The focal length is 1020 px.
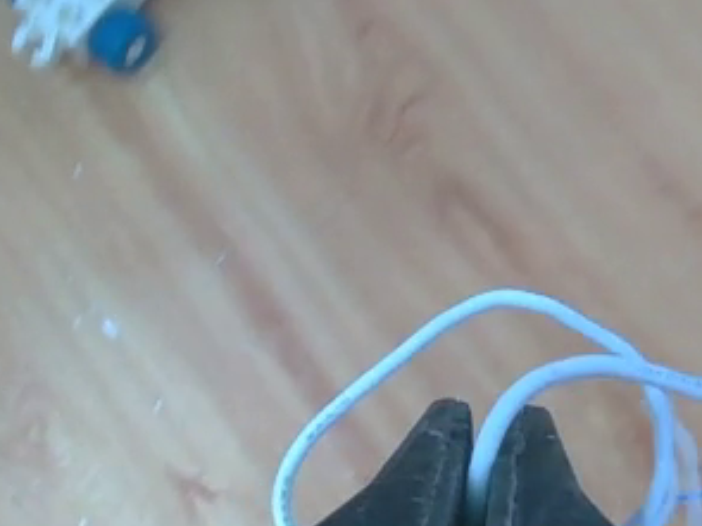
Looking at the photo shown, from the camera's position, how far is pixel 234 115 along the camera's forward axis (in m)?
0.46

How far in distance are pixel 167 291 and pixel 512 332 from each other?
14.5cm

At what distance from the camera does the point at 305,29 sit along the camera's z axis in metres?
0.47

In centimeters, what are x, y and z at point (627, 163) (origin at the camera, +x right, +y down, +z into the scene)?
(12.2, -4.4, 43.9)

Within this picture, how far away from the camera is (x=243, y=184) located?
45.0cm

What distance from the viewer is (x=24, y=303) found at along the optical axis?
17.54 inches

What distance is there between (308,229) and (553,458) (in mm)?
333

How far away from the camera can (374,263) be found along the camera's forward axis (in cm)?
43.8

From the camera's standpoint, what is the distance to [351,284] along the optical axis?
0.44 m

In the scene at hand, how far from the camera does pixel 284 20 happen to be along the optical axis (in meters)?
0.47

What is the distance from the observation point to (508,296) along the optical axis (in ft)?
1.41

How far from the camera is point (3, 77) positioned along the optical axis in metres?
0.47

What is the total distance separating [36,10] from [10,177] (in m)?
0.07

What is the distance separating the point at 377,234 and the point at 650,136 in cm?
12.8

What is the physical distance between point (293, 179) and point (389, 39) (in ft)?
0.25

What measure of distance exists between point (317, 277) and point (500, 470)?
32.9 centimetres

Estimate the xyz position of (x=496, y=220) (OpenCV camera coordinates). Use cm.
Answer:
(6.4, -1.8, 43.8)

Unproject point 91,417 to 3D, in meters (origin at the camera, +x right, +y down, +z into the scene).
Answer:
(-0.102, 0.063, 0.432)
